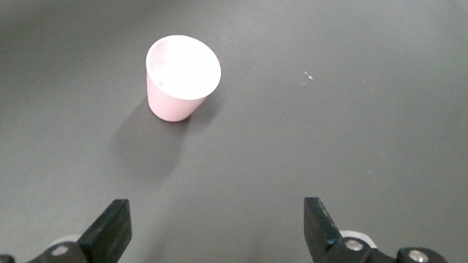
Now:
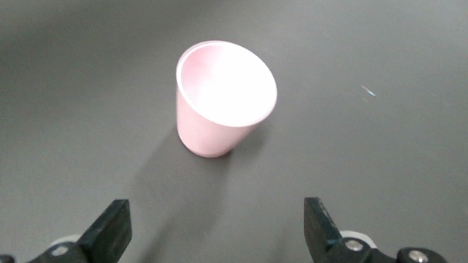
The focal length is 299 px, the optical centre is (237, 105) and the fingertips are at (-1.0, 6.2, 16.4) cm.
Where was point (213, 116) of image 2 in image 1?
[173, 92]
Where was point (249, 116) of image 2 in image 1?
[200, 92]
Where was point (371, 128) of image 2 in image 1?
[305, 105]
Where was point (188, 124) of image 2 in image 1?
[155, 98]
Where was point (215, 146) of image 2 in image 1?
[175, 114]
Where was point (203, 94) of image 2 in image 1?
[166, 75]
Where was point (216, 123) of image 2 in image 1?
[175, 97]
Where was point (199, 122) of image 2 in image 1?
[163, 97]
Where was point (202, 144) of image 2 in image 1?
[166, 112]
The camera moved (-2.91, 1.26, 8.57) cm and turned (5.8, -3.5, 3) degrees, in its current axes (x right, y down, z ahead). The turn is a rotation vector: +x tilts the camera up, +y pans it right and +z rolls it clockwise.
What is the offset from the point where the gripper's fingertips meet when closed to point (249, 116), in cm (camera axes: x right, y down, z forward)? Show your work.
Match in image 1: (200, 92)
Lens distortion: small
With the camera's turn undone = (200, 92) rotated by (-5.8, 3.5, -3) degrees = (219, 124)
Parallax in x = 219 - 249 = -30 px
Pixels from centre = 219 - 237 = -18 px
Depth = (focal length * move right - pixels from centre * move ahead) / parallax = (299 * (-2.91) - (-18) * 8.57) / (-30) = (-870.09 - (-154.26)) / (-30) = -715.83 / (-30) = 23.9 cm
Right of the camera = (x - centre x) * depth / focal length = (249 - 237) * 23.9 / 299 = 1.0 cm
Down from the camera = (y - centre y) * depth / focal length = (116 - 105) * 23.9 / 299 = 0.9 cm
Offset = (right, down, depth) - fingertips = (1.0, 0.9, 23.9) - (-1.0, 6.2, 16.4) = (2.0, -5.3, 7.5) cm
If I closed now, would that point be between the fingertips? no
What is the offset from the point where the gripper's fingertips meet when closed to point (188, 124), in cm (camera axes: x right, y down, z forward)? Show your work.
Match in image 1: (155, 98)
Lens distortion: small, but there's too little parallax to triangulate reliably
Estimated depth ~ 22.6 cm
Right of the camera = (x - centre x) * depth / focal length = (188 - 237) * 22.6 / 299 = -3.7 cm
Down from the camera = (y - centre y) * depth / focal length = (124 - 105) * 22.6 / 299 = 1.4 cm
Offset = (right, down, depth) - fingertips = (-3.7, 1.4, 22.6) - (-1.0, 6.2, 16.4) = (-2.7, -4.8, 6.2) cm
If I closed now, would that point be between the fingertips? no
